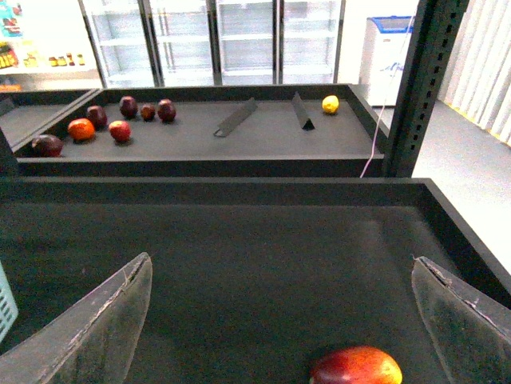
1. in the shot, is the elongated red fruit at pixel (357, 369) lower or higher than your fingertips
Lower.
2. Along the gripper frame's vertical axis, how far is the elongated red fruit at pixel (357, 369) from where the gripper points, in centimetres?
32.5 centimeters down.
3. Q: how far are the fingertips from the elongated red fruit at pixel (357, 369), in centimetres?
Approximately 38.4 centimeters.
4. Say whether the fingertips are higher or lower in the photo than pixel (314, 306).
Higher.
